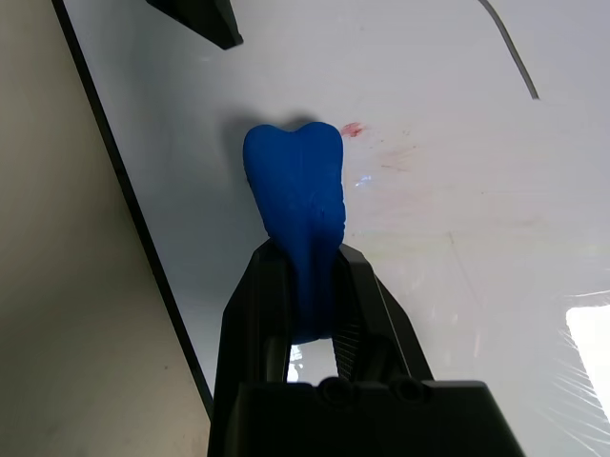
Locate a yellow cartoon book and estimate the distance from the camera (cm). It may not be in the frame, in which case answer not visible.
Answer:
not visible
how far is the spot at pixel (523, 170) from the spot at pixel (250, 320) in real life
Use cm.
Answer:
12.5 centimeters
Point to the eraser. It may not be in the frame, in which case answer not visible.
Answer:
(293, 204)
